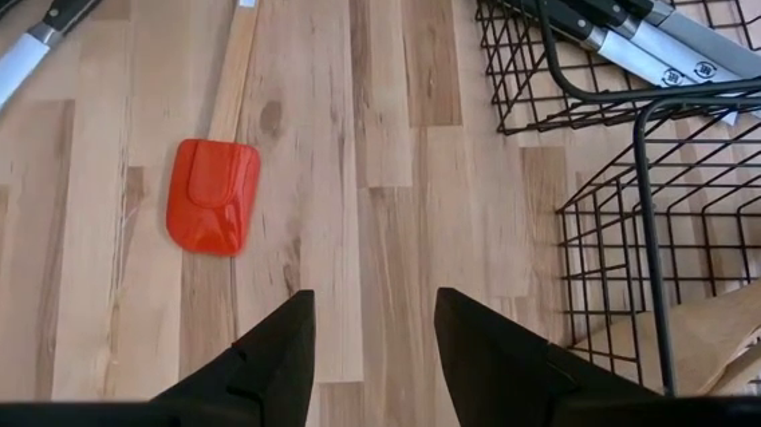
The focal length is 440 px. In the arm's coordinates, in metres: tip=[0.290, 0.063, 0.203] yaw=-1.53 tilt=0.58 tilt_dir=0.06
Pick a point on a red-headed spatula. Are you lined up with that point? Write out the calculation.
Red-headed spatula: at (215, 197)
Spot straight below the gripper: (359, 319)
Error right in the image ≈ -0.107 m
Error up in the image ≈ 0.087 m
Image right, in the arm's axes = (cos(yaw), sin(yaw)) = (cos(-1.53), sin(-1.53)) = (0.041, -0.999)
Image up, in the arm's axes = (-sin(yaw), cos(yaw)) = (0.999, 0.041)
Move = error right × image right + error up × image up = -0.107 × (0.041, -0.999) + 0.087 × (0.999, 0.041) = (0.083, 0.110) m
Goal = tip + move = (0.290, 0.063) + (0.083, 0.110) = (0.373, 0.173) m
Length of the move = √(0.083² + 0.110²) = 0.138 m
Lined up (within 0.02 m)? 0.138 ≥ 0.02, so no
